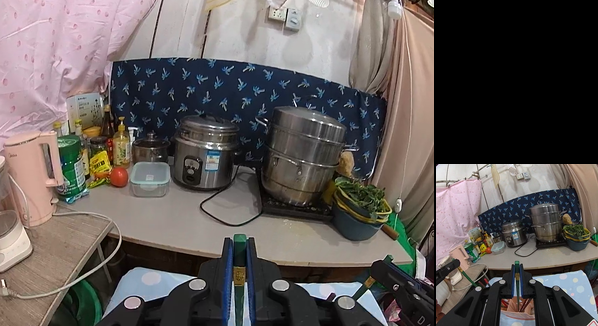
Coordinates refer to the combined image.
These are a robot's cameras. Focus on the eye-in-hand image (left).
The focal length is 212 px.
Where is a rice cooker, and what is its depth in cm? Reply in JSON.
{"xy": [206, 152], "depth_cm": 73.1}
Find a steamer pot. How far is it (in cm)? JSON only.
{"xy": [303, 156], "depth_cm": 65.6}
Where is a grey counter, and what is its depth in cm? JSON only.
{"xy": [183, 219], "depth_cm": 63.4}
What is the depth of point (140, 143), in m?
0.888
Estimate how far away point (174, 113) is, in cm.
96.8
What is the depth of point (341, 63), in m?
0.933
